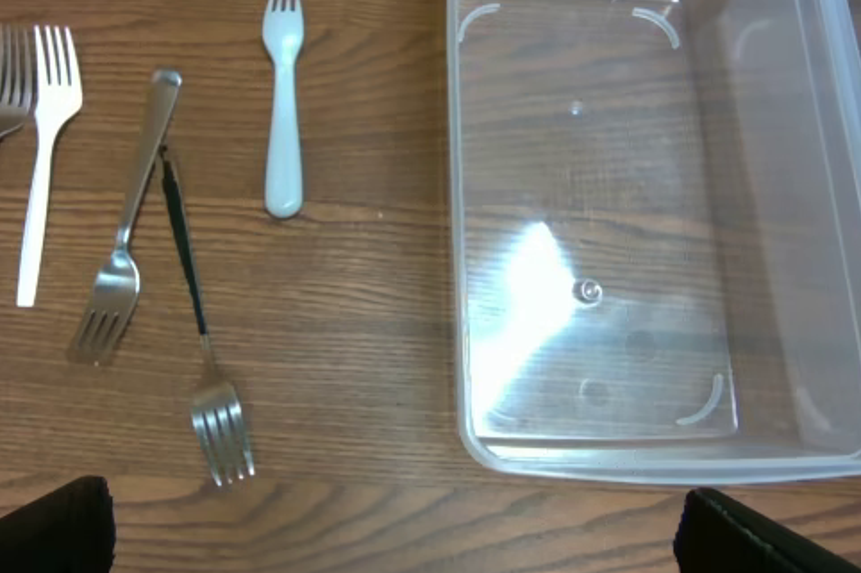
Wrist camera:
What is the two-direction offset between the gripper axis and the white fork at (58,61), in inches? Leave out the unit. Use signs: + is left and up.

8.4, 1.9

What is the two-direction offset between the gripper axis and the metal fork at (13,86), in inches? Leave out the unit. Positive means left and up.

9.3, 1.4

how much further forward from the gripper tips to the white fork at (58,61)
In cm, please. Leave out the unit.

31.7

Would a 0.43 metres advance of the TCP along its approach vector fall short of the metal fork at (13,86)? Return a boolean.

false

